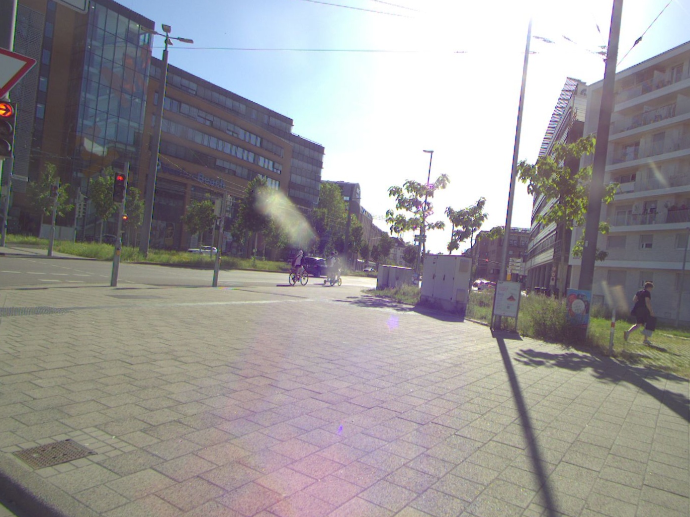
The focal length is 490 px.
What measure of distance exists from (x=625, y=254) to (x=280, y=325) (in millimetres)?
40264

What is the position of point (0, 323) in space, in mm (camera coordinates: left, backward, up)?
(4984, -7697, -919)

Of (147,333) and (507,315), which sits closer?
(147,333)

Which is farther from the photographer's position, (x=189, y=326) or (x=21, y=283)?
(x=21, y=283)

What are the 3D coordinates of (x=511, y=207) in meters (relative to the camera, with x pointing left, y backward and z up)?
(-4.38, -12.55, 1.28)

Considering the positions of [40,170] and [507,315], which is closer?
[507,315]

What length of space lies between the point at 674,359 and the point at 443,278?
7.92 meters

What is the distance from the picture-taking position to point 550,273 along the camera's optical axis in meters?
54.3

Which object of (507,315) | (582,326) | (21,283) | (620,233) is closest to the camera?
(582,326)

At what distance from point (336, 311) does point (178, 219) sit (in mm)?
70823

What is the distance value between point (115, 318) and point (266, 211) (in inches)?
1138

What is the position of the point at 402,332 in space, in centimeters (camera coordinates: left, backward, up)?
(-124, -1030, -150)

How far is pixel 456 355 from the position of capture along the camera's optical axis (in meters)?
7.93

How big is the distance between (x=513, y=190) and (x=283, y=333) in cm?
734

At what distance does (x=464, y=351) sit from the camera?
333 inches

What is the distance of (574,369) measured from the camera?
25.2 feet

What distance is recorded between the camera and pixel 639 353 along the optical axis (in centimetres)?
1060

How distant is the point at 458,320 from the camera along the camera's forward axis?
14125 mm

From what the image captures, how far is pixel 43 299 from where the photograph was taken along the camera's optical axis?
1082 cm

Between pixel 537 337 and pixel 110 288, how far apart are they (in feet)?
37.9

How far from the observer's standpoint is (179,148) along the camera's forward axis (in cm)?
7810

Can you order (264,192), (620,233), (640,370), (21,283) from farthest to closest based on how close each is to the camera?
(620,233) > (264,192) > (21,283) > (640,370)

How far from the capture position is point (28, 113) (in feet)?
206
